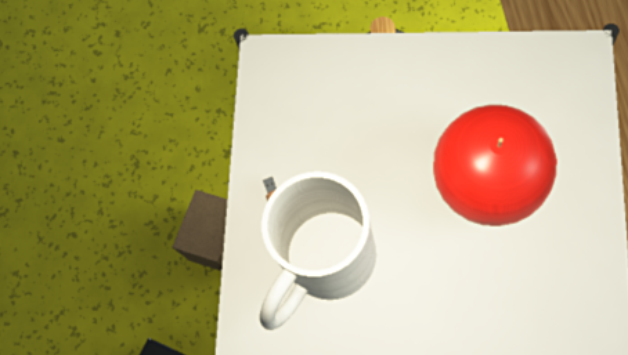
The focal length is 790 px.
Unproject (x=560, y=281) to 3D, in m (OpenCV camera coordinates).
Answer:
(0.172, 0.072, 0.542)

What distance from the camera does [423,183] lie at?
57.7cm

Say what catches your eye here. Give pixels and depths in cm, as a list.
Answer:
- mug [316, 241]: 57.0 cm

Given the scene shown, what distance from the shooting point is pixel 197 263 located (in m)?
1.223

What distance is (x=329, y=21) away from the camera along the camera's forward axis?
1.331 m

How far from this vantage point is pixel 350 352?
0.546 metres

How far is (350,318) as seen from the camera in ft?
1.816

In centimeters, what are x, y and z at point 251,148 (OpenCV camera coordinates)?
(-4.7, -2.2, 60.4)

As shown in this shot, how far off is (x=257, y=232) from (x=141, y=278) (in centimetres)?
69.7

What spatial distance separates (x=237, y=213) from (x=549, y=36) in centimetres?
27.3

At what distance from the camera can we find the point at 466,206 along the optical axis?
0.513m

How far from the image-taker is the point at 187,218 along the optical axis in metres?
1.155

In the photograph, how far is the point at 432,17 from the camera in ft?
4.295
